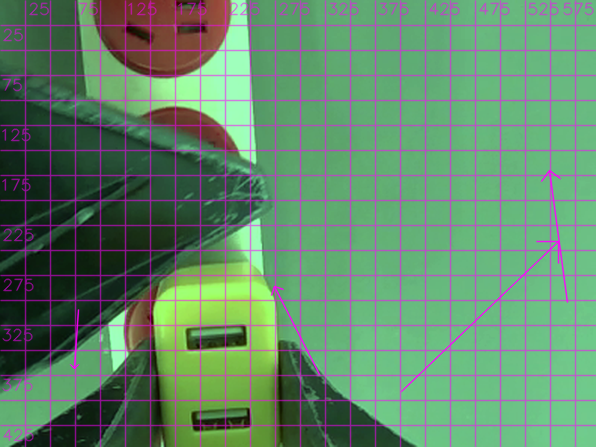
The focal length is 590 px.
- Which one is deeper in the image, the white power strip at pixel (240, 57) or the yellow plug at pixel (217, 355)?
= white power strip
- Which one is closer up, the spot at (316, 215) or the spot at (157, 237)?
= spot at (157, 237)
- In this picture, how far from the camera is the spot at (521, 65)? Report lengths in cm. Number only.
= 22.7
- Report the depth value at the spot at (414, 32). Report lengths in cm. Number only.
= 21.8
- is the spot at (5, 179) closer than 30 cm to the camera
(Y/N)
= Y
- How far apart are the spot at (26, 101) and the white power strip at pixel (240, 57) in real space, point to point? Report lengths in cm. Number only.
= 6.8
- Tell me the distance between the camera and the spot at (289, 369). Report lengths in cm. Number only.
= 11.9
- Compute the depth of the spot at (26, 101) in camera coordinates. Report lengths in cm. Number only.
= 11.4
